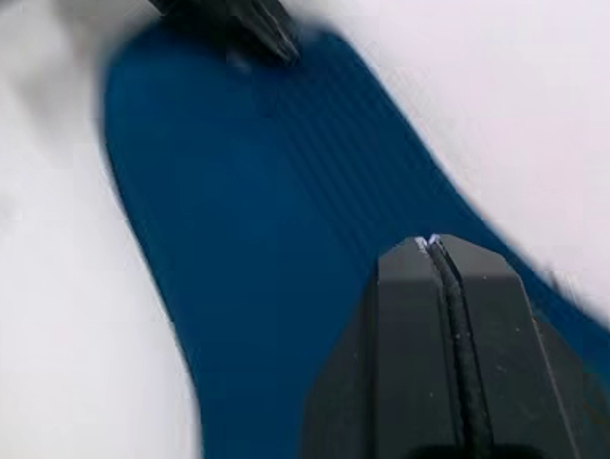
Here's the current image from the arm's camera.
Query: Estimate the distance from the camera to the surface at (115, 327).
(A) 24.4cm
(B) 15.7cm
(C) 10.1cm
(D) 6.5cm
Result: (B) 15.7cm
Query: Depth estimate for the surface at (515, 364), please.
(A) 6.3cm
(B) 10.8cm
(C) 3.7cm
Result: (A) 6.3cm
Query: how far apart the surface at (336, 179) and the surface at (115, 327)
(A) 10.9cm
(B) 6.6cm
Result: (B) 6.6cm
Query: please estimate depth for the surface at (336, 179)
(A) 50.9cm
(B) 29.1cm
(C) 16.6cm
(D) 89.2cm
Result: (C) 16.6cm
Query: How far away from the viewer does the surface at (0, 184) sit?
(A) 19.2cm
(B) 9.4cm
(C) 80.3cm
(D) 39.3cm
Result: (A) 19.2cm
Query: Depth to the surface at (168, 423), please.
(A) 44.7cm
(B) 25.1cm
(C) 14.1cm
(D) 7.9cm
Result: (C) 14.1cm
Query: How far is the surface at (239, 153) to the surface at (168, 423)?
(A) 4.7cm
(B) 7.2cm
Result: (B) 7.2cm
